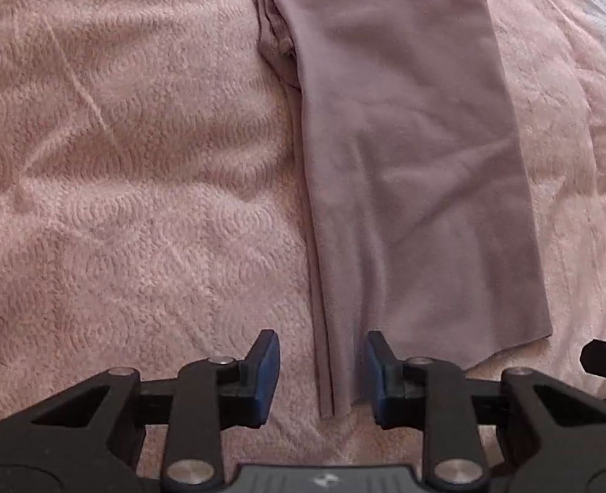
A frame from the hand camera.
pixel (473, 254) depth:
10.6 inches
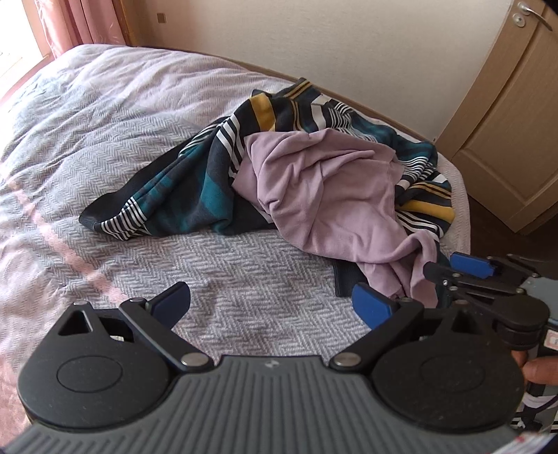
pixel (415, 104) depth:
41.2 inches
